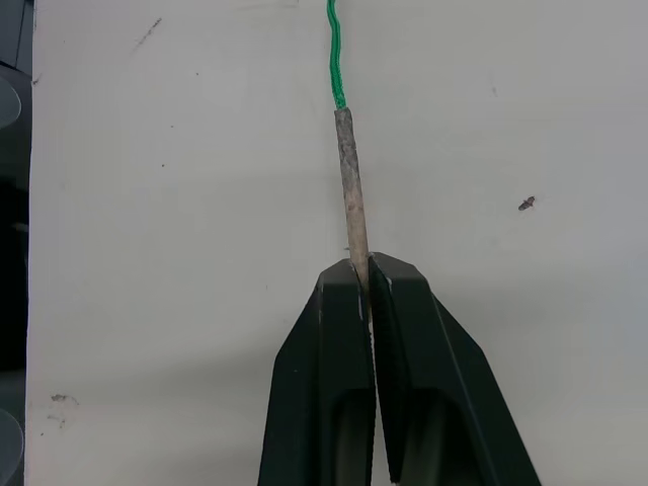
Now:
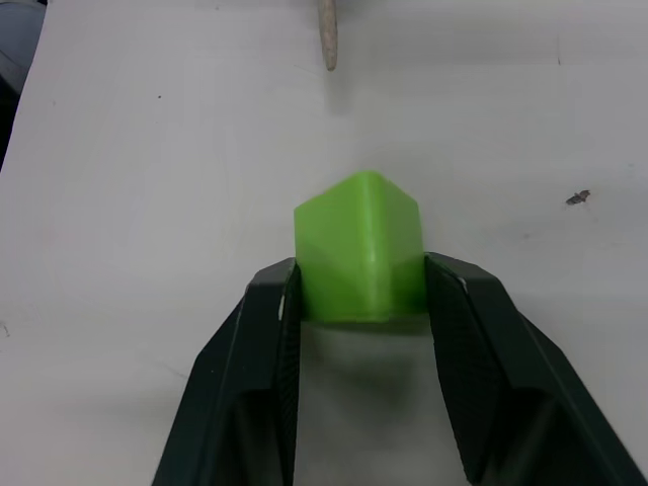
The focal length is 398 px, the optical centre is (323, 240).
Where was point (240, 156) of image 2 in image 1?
[252, 205]
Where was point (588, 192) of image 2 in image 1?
[534, 198]
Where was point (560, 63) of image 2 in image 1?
[496, 92]
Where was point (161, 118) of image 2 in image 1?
[173, 180]
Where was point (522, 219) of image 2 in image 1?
[488, 226]
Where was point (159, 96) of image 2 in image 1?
[167, 159]
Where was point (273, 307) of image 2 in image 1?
on the gripper
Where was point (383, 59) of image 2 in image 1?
[356, 104]
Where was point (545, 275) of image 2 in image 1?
[511, 268]
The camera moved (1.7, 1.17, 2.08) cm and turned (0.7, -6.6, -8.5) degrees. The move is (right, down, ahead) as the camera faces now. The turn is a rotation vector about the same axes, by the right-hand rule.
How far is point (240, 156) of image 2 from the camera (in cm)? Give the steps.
Match in image 1: (252, 205)
Lens distortion: small
With the camera's turn undone = (252, 205) rotated by (-0.7, 6.6, 8.5) degrees = (304, 204)
Parallax in x = 304 - 240 = 64 px
Pixels from centre = 304 - 323 = -19 px
Depth = (focal length * move right - pixels from centre * move ahead) / parallax = (398 * 1.7 - (-19) * 2.08) / 64 = (676.6 - (-39.52)) / 64 = 716.12 / 64 = 11.2 cm
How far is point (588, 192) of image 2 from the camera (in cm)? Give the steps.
Match in image 1: (534, 198)
Lens distortion: small
With the camera's turn undone = (534, 198) rotated by (-0.7, 6.6, 8.5) degrees = (600, 237)
Parallax in y = 237 - 192 = 45 px
Pixels from centre = 237 - 240 = -3 px
Depth = (focal length * move down - pixels from centre * move ahead) / parallax = (398 * 1.17 - (-3) * 2.08) / 45 = (465.66 - (-6.24)) / 45 = 471.9 / 45 = 10.5 cm
